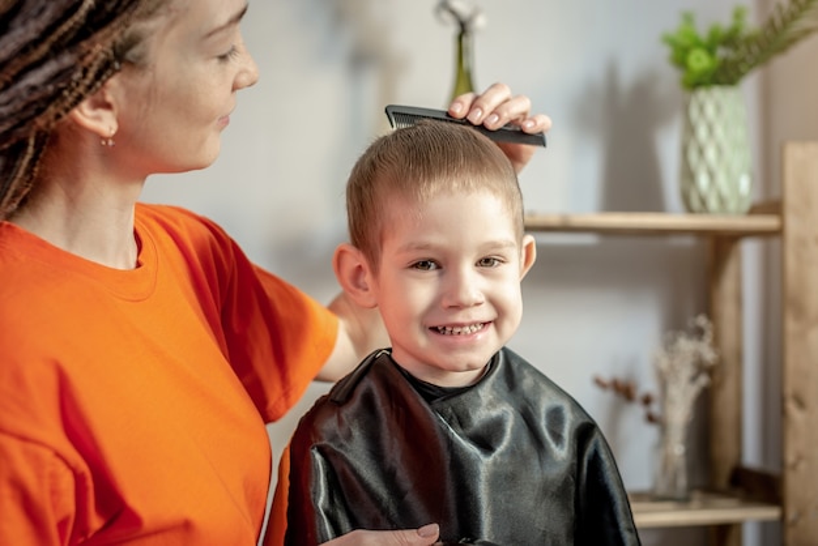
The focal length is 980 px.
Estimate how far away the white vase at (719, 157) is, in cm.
262.9
